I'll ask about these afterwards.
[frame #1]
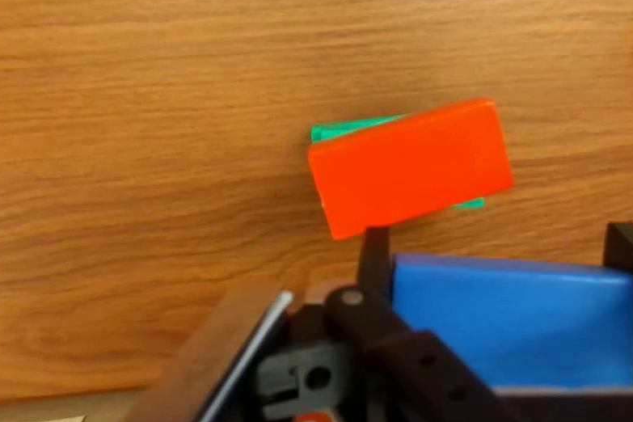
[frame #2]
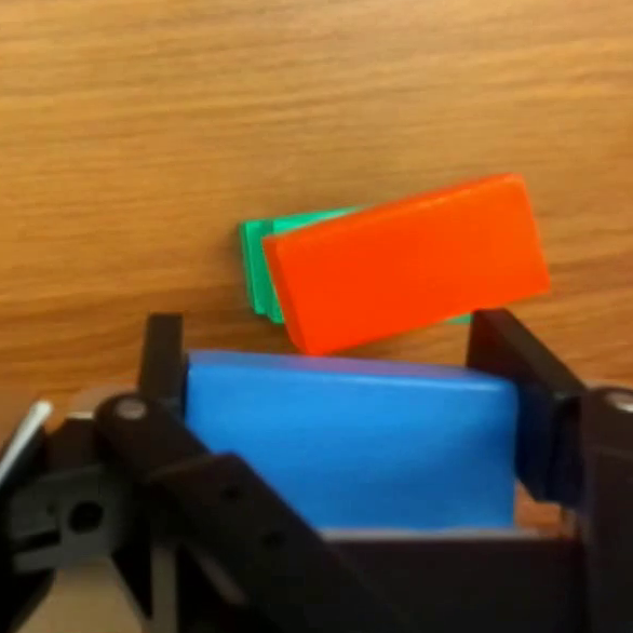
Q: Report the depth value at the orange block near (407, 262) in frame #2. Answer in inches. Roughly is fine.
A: 7 in
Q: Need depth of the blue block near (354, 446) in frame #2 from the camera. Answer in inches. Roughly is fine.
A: 6 in
